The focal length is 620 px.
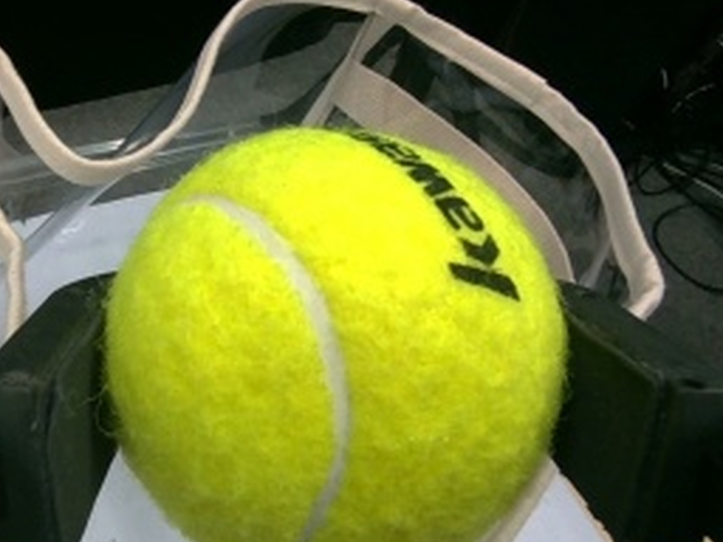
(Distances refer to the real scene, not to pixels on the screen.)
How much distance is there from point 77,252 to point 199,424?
0.348m

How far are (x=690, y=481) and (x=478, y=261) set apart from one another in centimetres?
3.5

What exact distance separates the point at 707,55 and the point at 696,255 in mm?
495

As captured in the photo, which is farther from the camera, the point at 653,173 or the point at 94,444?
the point at 653,173

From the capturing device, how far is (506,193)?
11.48 inches

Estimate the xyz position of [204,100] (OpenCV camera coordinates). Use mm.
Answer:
(-58, -63, 220)

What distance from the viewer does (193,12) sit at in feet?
3.878

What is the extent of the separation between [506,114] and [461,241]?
213 mm

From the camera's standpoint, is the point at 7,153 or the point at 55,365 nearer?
the point at 55,365

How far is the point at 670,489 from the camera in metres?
0.076

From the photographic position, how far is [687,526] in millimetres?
77

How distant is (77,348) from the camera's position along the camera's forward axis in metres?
0.073

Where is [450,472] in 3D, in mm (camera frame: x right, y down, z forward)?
(10, 23, 72)

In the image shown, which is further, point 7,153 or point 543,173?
point 543,173

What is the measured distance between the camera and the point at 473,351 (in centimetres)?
7.1

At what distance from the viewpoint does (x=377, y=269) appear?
0.068 metres

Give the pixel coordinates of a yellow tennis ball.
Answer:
[337,357]

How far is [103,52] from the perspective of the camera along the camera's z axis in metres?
1.140
